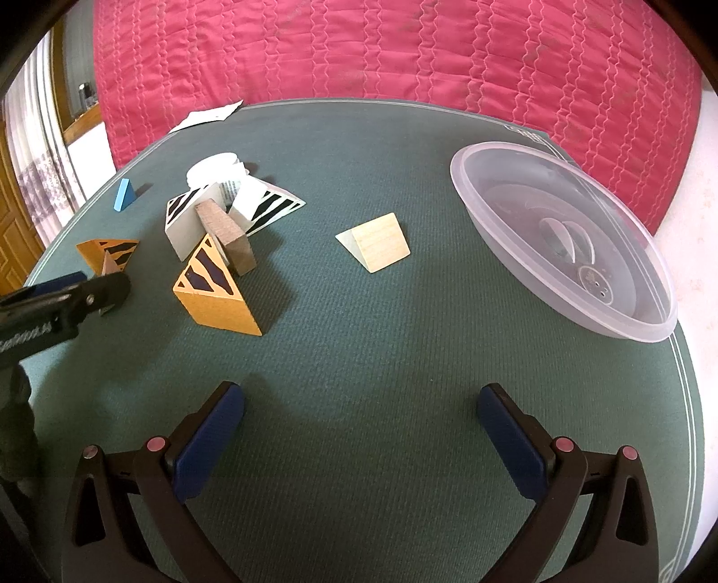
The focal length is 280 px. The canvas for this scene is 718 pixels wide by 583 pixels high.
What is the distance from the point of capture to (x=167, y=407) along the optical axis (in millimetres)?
103

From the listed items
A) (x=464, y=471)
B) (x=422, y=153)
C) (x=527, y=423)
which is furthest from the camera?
(x=422, y=153)

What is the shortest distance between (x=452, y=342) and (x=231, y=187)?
0.185 m

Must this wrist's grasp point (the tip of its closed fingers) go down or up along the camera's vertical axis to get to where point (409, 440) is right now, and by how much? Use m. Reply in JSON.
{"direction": "down", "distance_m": 0.019}

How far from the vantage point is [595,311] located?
0.318 feet

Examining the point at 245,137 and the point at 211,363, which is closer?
the point at 211,363

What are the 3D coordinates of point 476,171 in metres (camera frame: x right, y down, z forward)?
(0.096, -0.108, 0.193)

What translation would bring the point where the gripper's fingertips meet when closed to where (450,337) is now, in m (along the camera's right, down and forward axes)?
(0.044, -0.020, 0.001)

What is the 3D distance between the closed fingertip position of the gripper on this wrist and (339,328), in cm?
2.7

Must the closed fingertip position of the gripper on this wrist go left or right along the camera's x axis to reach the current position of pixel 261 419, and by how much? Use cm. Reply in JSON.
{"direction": "left", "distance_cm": 4.3}

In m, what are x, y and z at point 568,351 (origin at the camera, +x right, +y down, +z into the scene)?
(0.120, 0.028, 0.124)

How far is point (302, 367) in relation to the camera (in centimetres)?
12.1

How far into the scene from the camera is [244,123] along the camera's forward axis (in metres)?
0.341

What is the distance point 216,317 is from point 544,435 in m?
0.143

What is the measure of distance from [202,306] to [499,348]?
14.7 cm

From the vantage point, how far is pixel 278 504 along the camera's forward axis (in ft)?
0.274

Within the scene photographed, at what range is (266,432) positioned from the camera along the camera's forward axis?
0.102 metres

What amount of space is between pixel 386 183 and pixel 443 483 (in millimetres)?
212

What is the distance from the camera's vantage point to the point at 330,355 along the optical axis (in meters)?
0.125

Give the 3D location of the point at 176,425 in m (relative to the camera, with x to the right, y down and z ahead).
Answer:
(-0.085, 0.057, 0.099)

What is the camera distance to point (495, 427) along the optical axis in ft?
0.287

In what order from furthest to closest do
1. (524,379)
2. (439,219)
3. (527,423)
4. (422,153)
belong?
1. (422,153)
2. (439,219)
3. (524,379)
4. (527,423)

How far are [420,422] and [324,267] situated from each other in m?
0.098

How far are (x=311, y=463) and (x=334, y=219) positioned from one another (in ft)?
0.491

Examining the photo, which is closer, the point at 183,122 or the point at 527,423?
the point at 527,423

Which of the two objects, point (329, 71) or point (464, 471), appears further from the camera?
point (329, 71)

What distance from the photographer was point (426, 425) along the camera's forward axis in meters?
0.105
